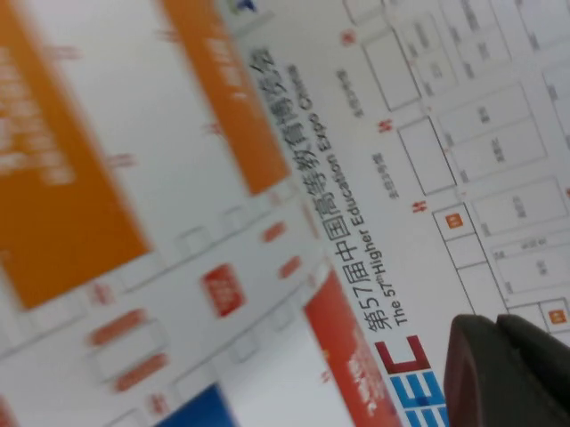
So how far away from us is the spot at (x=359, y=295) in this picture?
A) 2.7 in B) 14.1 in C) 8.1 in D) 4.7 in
C

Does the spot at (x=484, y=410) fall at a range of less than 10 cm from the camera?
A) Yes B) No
A

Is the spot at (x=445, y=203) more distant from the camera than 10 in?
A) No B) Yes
A

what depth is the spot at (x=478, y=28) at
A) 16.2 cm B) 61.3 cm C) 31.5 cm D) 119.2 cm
A

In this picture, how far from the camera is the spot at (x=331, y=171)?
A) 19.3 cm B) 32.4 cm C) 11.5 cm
A

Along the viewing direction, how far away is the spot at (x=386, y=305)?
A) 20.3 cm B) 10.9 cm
A

